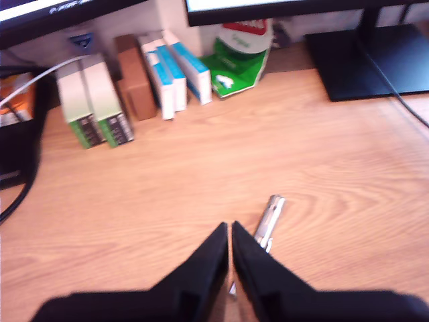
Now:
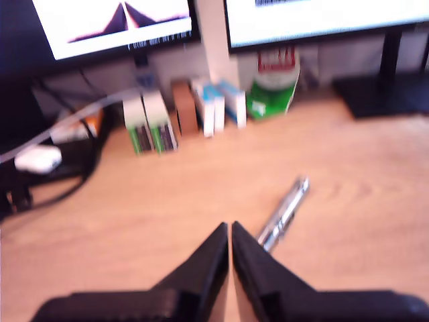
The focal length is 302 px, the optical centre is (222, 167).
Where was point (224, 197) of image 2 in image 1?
[194, 214]
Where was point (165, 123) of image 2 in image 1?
[115, 114]
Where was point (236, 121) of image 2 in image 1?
[200, 98]
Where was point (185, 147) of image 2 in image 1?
[142, 135]
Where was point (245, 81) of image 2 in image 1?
[207, 40]
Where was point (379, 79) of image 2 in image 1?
[356, 40]
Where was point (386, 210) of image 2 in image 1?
[361, 232]
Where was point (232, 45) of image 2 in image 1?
[190, 10]
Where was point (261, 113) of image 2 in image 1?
[228, 87]
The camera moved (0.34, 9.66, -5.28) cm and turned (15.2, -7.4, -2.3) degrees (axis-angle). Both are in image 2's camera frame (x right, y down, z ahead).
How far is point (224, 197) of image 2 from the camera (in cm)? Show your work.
Match in image 1: (194, 214)
Lens distortion: small
With the camera's turn undone = (194, 214) rotated by (-15.2, 7.4, 2.3) degrees = (229, 301)
Shift in y = 301 − 197 = 104 px
Pixels from centre = 301 − 167 = 134 px
Depth = (focal length × move down − pixels from centre × move ahead) ÷ shift = (302 × 9.66 − 134 × (-5.28)) ÷ 104 = (2917.32 − (-707.52)) ÷ 104 = 3624.84 ÷ 104 = 34.9 cm
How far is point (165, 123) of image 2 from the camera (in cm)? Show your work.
Match in image 1: (115, 114)
Lens distortion: small
With the camera's turn undone = (115, 114) rotated by (-15.2, 7.4, 2.3) degrees = (159, 192)
Shift in y = 192 − 123 = 69 px
Pixels from centre = 192 − 167 = 25 px
Depth = (focal length × move down − pixels from centre × move ahead) ÷ shift = (302 × 9.66 − 25 × (-5.28)) ÷ 69 = (2917.32 − (-132)) ÷ 69 = 3049.32 ÷ 69 = 44.2 cm
